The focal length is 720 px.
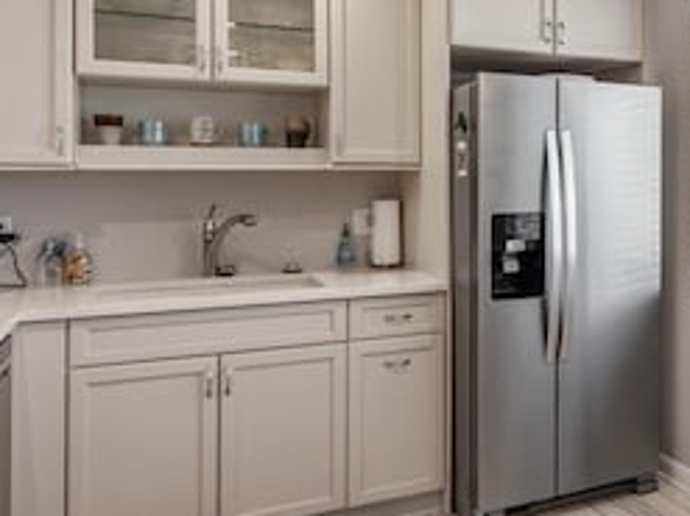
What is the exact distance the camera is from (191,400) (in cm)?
282

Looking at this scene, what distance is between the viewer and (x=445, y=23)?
9.43ft

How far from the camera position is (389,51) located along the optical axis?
3.14m

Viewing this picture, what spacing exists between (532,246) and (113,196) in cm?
175

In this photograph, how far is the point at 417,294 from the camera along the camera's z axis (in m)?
2.98

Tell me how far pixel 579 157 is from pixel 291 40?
130 centimetres

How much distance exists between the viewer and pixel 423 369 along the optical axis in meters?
3.03

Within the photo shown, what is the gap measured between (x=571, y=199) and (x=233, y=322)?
1.35 meters

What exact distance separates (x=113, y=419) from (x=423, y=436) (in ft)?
3.67

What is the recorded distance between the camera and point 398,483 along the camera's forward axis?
3039 mm

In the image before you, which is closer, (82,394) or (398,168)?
(82,394)

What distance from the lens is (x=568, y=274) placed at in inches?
111

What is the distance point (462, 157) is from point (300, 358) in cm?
98

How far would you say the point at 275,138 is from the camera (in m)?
3.40

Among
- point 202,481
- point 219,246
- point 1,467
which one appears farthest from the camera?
point 219,246

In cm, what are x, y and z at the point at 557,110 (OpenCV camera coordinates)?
(86, -60, 277)

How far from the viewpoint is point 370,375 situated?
298 centimetres

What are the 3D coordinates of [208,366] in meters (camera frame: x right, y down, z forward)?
(-0.43, 0.36, 2.81)

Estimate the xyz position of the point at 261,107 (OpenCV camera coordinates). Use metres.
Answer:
(-0.34, -0.70, 3.41)

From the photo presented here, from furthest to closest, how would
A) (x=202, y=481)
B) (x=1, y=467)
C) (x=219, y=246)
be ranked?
(x=219, y=246), (x=202, y=481), (x=1, y=467)

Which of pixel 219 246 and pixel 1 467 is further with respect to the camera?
pixel 219 246

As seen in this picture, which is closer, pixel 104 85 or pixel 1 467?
pixel 1 467
